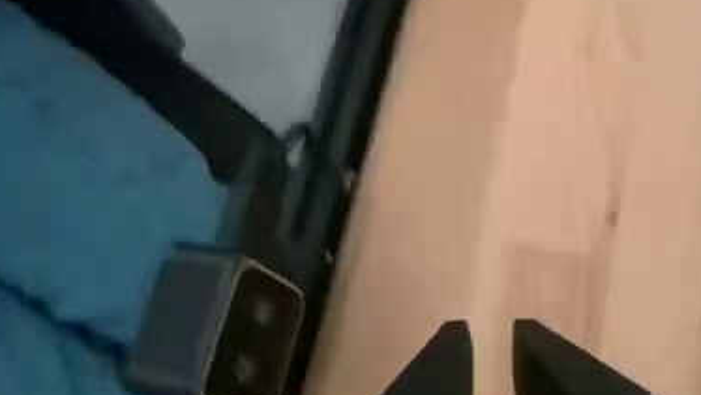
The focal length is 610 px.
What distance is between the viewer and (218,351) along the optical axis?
16.8 centimetres

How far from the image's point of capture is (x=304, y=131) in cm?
23.9

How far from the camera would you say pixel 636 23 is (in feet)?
0.739

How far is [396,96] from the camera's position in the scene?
0.244 meters

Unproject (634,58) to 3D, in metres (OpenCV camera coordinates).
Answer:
(0.107, -0.052, 0.220)

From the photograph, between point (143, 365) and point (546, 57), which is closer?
point (143, 365)

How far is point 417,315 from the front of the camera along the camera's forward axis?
8.15 inches

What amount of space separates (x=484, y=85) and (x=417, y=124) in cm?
3.0

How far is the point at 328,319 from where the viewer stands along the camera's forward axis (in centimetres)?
21.6

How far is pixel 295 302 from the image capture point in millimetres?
204

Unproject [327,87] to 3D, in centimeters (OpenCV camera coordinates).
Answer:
(-0.8, -4.3, 24.6)

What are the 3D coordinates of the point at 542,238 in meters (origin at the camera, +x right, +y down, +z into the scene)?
(0.067, 0.014, 0.204)

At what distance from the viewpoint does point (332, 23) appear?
259 mm

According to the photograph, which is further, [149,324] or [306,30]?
[306,30]

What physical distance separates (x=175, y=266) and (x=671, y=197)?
161 mm

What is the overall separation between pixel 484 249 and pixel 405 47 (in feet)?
0.304

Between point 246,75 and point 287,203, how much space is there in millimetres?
59

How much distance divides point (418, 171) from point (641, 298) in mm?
91

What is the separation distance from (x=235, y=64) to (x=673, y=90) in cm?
17.0

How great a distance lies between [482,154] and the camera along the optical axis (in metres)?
0.223
